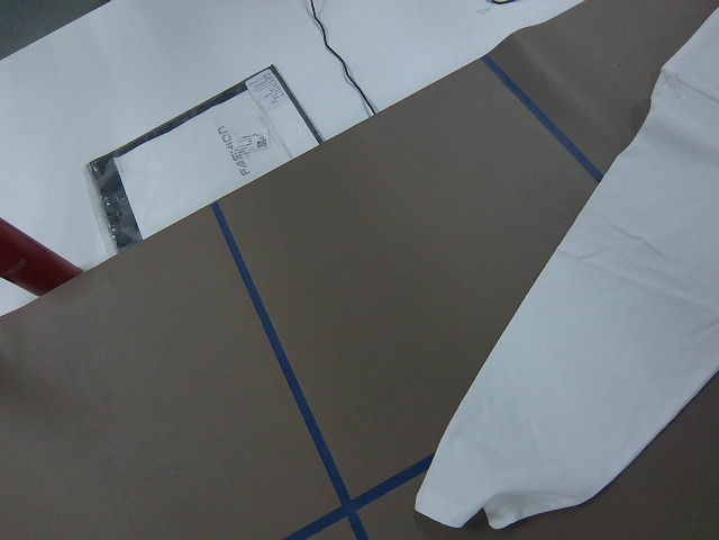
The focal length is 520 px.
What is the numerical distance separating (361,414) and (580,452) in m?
0.204

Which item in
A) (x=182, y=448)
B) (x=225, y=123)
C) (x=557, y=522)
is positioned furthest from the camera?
(x=225, y=123)

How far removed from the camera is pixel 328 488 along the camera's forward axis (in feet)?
1.630

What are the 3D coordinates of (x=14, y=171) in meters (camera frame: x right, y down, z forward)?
(-0.607, -0.178, 0.914)

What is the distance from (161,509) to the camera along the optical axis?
51.8 cm

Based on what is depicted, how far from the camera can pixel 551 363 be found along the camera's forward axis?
1.659ft

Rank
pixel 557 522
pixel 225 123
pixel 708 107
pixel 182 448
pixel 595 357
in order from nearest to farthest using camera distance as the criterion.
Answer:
pixel 557 522, pixel 595 357, pixel 182 448, pixel 708 107, pixel 225 123

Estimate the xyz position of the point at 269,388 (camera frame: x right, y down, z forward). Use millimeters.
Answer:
(-96, 121, 550)

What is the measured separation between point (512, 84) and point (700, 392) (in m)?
0.407

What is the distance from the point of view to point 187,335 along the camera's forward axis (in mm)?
595

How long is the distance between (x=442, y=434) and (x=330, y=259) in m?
0.228

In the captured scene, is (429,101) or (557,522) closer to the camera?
(557,522)

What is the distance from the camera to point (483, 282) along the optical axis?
0.554 meters

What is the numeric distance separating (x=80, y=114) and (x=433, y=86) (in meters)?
0.658

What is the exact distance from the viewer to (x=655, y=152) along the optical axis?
0.579m

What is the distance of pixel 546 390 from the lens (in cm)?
49.6

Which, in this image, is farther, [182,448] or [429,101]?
[429,101]

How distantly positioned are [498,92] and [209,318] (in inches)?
17.62

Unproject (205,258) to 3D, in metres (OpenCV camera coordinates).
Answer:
(-0.188, -0.018, 0.635)

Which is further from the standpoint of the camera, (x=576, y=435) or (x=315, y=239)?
(x=315, y=239)

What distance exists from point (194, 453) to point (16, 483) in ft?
0.674

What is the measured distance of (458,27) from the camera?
0.860 m

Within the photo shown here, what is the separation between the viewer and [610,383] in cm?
48.8
